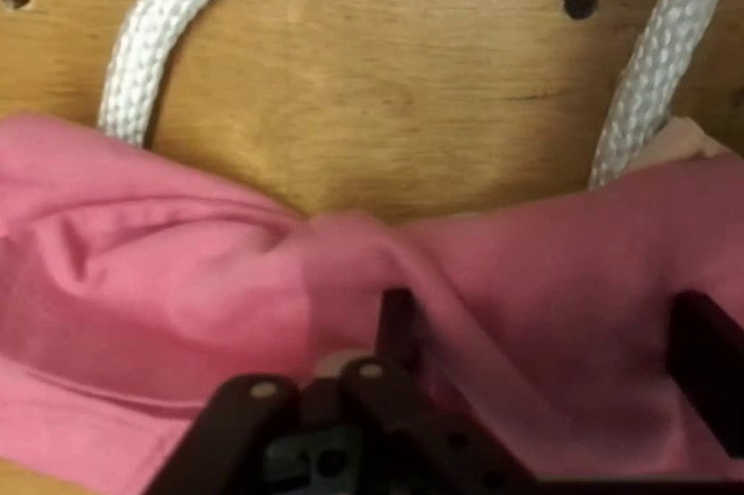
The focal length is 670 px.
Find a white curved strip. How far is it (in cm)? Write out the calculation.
Location: (685, 8)
Edge pixels: (647, 25), (694, 49)
Apparent size = sqrt((694 - 647)^2 + (49 - 25)^2) = 53 px
Actual size: about 1.3 cm
Depth = focal length * actual size / apparent size = 670 * 1.3 / 53 = 16.4 cm
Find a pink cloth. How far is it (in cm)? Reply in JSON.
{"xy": [97, 281], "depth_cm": 17.3}
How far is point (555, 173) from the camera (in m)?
0.185
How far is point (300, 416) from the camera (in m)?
0.115
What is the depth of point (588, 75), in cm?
17.9
